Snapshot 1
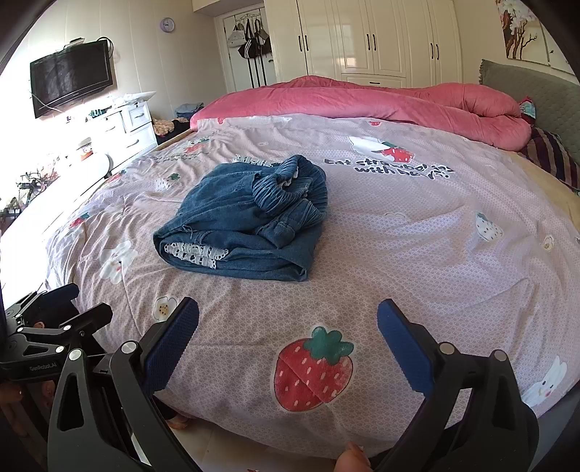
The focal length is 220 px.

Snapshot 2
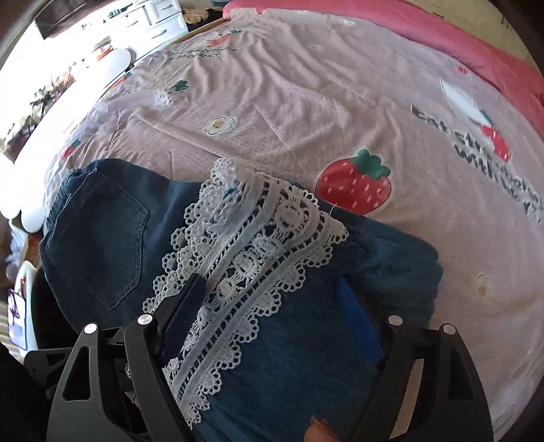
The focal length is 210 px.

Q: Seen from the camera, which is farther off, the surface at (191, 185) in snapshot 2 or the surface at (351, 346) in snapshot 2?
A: Probably the surface at (191, 185) in snapshot 2.
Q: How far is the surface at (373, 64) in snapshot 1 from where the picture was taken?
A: Estimated at 72.2 inches.
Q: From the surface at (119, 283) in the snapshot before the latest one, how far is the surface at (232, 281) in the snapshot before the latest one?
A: I get 6.8 inches.
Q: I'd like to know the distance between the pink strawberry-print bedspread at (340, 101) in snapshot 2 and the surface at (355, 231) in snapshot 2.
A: Roughly 6.3 inches.
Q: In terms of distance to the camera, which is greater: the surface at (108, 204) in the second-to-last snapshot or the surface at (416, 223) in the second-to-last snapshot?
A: The surface at (108, 204) in the second-to-last snapshot, I'd say.
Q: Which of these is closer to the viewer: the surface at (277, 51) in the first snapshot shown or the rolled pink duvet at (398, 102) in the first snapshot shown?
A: That's the rolled pink duvet at (398, 102) in the first snapshot shown.
